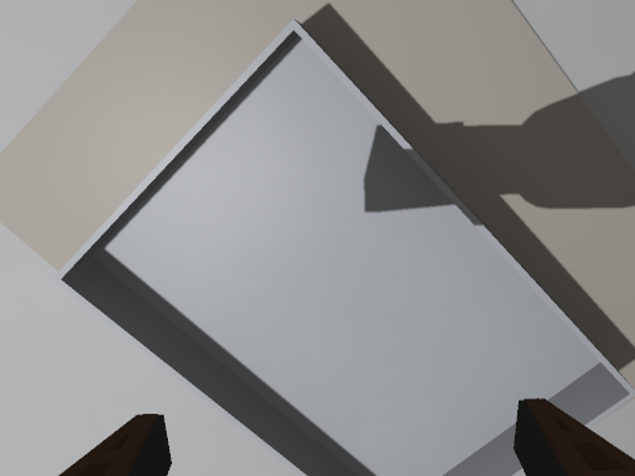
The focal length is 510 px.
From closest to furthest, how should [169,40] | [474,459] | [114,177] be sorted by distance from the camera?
[169,40]
[114,177]
[474,459]

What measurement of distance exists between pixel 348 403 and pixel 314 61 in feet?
0.582

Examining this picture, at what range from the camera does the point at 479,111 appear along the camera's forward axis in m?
0.226

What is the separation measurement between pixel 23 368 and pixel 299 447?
6.13 inches

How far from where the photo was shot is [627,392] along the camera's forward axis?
23.5cm

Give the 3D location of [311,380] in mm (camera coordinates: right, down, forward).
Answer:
(-3, 76, 274)

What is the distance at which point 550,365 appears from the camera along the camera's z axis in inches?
10.36

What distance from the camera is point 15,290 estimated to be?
10.72 inches

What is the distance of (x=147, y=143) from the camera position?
9.46 inches

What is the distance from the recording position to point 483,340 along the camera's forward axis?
26.1 cm

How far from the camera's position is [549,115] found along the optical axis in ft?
0.736

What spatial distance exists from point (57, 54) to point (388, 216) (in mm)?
163

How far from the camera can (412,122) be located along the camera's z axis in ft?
0.752

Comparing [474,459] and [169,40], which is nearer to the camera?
[169,40]

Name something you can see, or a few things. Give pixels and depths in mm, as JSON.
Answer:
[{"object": "tray", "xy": [334, 286], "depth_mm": 255}]

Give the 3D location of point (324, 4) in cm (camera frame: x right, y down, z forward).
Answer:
(0.3, -9.8, 21.6)
